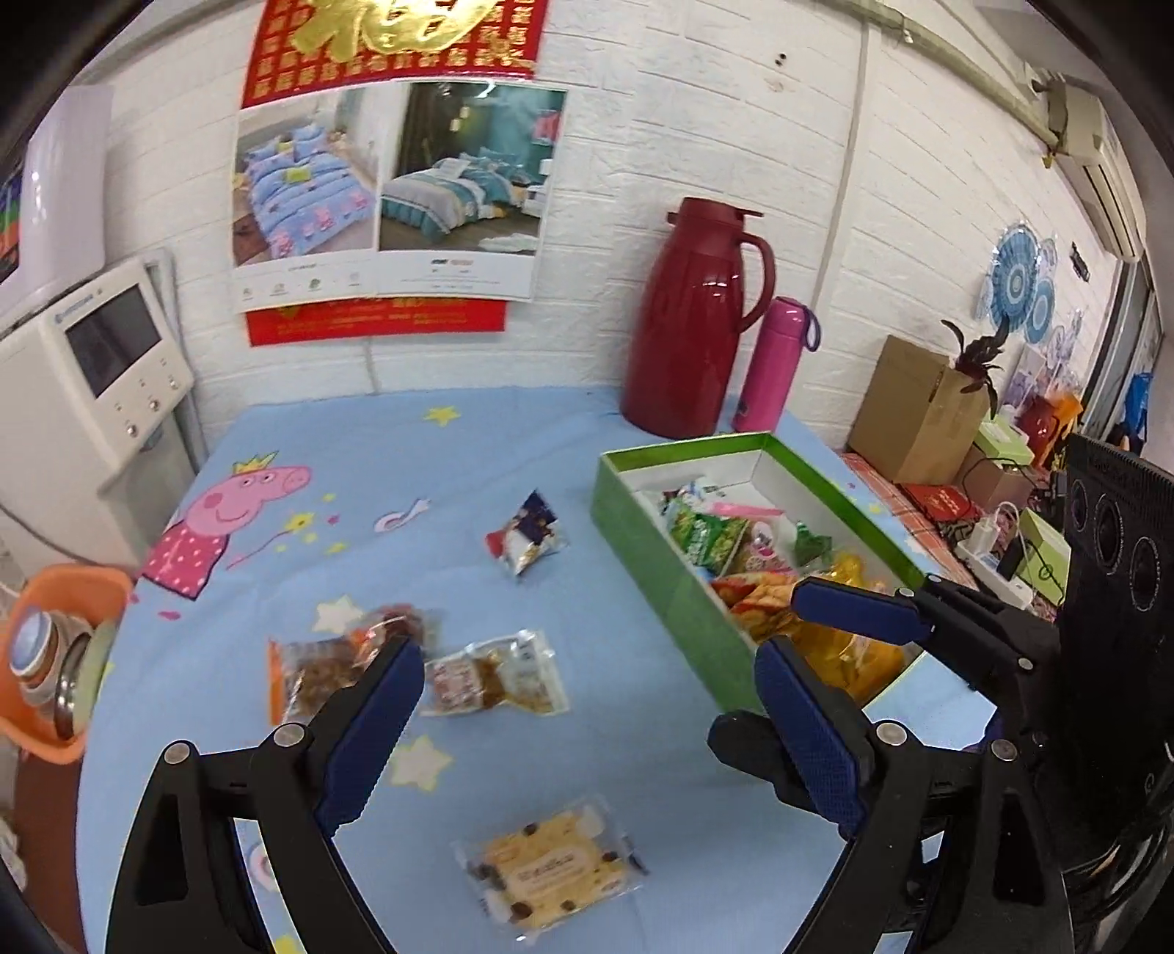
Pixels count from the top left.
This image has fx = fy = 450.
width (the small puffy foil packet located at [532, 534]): 4 centimeters.
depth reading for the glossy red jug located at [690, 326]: 48 centimeters.
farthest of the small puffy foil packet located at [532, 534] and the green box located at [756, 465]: The green box.
